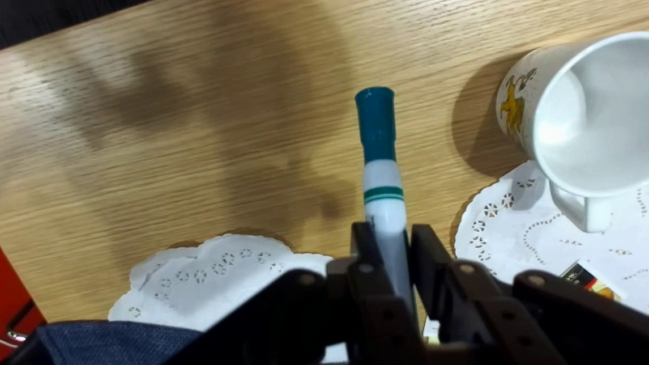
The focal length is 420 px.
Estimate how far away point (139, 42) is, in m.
0.31
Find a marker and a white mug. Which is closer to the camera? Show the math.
Marker: pixel (384, 193), depth ≈ 17.7 cm
White mug: pixel (589, 124), depth ≈ 29.9 cm
Depths: 17.7 < 29.9
Answer: marker
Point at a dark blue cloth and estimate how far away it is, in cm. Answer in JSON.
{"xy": [119, 363], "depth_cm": 42.0}
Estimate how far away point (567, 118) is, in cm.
30.9
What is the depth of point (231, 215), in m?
0.36
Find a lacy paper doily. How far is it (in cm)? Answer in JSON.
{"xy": [515, 226], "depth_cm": 35.5}
